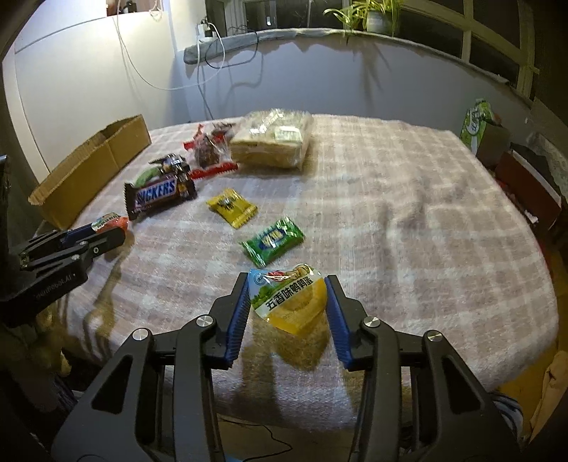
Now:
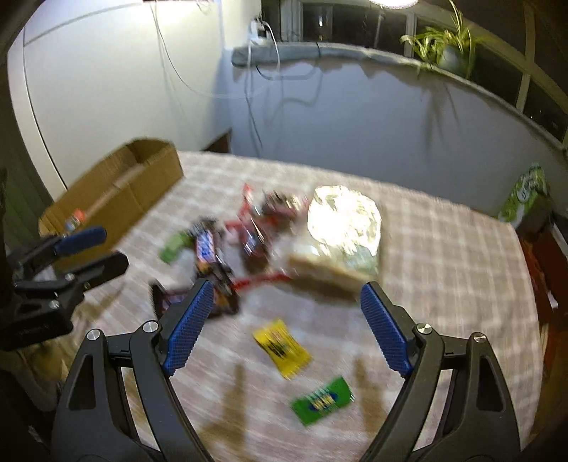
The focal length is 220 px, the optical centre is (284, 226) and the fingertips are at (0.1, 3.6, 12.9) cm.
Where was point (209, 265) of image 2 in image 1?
[170, 165]
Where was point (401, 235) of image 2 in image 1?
[332, 136]
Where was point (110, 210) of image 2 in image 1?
[91, 161]
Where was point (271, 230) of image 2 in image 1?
[220, 143]
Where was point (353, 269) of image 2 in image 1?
[282, 141]
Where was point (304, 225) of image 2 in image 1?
[241, 125]
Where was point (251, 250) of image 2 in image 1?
[203, 152]
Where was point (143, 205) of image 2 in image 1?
[119, 165]
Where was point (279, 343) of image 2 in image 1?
[227, 199]
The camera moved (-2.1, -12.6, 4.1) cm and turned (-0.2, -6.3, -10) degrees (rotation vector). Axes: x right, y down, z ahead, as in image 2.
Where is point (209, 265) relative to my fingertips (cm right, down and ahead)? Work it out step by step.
Same point in image 1: (170, 165)
Lens distortion: too large to triangulate
Depth by eye ~ 19.5 cm
Right of the camera ~ -6.9 cm
Down from the camera ~ 3.6 cm
Offset = (right, down, depth) - fingertips = (-6.9, 3.6, 19.5) - (0.1, 3.6, 12.9) = (-7.0, 0.0, 6.6) cm
Would the fingertips close on that exact spot? no
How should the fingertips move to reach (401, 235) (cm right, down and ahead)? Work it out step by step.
Same point in image 1: (332, 136)
Lens distortion: too large to triangulate
Depth by eye ~ 24.7 cm
Right of the camera ~ 14.7 cm
Down from the camera ~ 1.0 cm
Offset = (right, down, depth) - fingertips = (14.7, 1.0, 24.7) - (0.1, 3.6, 12.9) = (14.6, -2.6, 11.8) cm
Would the fingertips close on that exact spot? no
